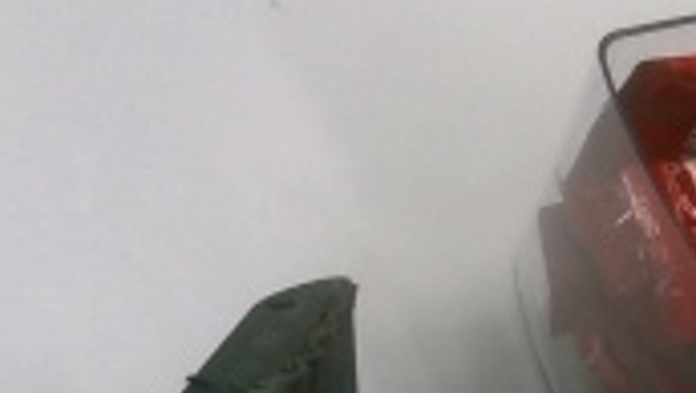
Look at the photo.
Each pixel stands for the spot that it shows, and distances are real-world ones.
> Could you work out the distance between point x=155, y=354 and point x=34, y=342?
My estimate is 19 mm.
> What's the depth to point x=455, y=46?
Approximately 239 mm.
> What distance separates point x=483, y=139 from the camera?
I'd say 218 mm.
> Checking: how far is point x=519, y=95 from my camera right now?
About 233 mm from the camera.
> Taking depth into account, what's the distance between point x=277, y=172 and point x=483, y=139?
approx 54 mm
> If I'm looking through this camera, how far away is point x=155, y=354?
Roughly 162 mm.
> Which has the larger distance to the camera, point x=277, y=172 or point x=34, y=342?
Point x=277, y=172 lies farther out.
